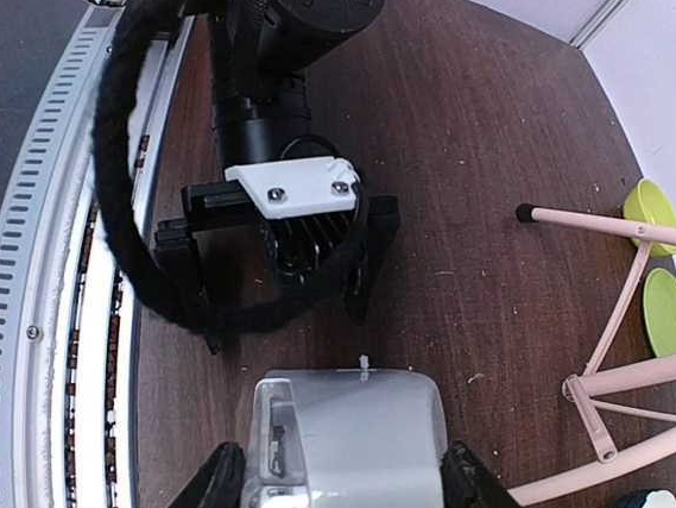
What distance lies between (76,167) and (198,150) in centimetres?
10.6

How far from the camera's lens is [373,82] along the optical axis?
0.41 m

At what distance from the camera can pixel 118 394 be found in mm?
231

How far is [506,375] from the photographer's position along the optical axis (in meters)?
0.32

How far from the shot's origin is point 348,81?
1.295ft

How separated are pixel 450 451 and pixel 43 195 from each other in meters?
0.32

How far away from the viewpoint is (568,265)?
395 millimetres

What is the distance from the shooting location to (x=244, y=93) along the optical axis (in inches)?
7.52

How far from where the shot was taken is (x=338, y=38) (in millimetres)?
144

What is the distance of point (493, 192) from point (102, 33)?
1.462 feet

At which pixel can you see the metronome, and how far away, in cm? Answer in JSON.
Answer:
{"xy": [348, 441], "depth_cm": 8.0}

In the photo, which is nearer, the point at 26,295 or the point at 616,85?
the point at 26,295

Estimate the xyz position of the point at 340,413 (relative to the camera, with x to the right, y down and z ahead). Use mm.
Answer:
(1, 36, 87)

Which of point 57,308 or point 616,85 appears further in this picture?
point 616,85

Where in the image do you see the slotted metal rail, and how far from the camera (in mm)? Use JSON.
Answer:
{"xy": [33, 323], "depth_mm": 225}

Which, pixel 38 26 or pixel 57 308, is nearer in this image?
pixel 57 308

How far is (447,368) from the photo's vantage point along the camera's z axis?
0.31m

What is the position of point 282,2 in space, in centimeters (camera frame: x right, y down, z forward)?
(-2.1, -9.2, 12.8)

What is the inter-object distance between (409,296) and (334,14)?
0.761 ft
